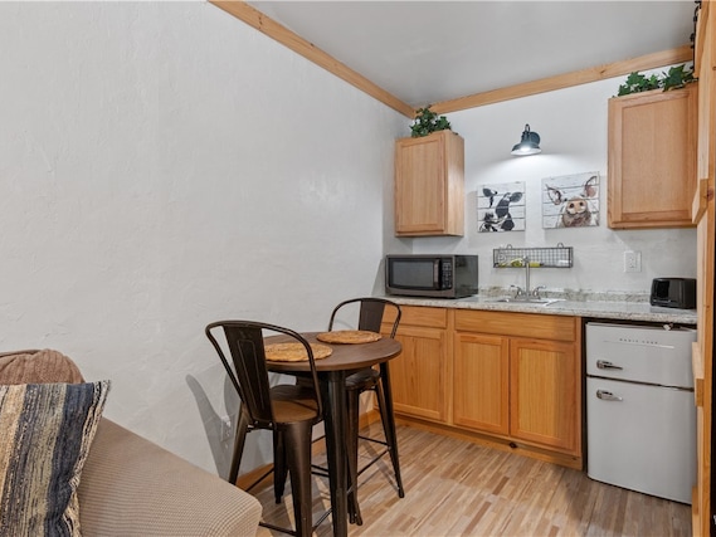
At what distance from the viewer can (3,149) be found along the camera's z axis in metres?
1.39

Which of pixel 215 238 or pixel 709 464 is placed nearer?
pixel 709 464

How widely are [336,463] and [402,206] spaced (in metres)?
2.23

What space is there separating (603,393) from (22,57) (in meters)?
2.93

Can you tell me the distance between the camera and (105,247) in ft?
5.38

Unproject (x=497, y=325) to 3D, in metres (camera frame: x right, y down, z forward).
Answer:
(0.89, 0.36, 2.59)

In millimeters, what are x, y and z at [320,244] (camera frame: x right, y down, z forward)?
(-242, -156, 2692)

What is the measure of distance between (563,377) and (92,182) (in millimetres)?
2541

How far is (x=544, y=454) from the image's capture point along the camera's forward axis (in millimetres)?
2510

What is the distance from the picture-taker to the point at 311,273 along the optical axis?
2.63 meters

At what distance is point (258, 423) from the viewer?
1.66 meters

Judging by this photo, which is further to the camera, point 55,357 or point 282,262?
point 282,262

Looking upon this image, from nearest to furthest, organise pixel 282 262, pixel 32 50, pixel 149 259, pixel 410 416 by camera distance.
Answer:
pixel 32 50 → pixel 149 259 → pixel 282 262 → pixel 410 416

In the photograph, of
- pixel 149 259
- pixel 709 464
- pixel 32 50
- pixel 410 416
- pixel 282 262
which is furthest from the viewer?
pixel 410 416

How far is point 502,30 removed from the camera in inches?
93.3

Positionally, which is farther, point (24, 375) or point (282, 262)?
point (282, 262)

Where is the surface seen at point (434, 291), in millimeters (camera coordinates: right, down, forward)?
(554, 162, 2944)

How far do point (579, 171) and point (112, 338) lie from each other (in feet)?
9.81

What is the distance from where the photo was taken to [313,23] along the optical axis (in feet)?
7.75

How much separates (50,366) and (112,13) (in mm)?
1370

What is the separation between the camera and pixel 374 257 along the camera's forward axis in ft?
10.6

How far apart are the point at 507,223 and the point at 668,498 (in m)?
1.95

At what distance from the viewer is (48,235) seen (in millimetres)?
1491
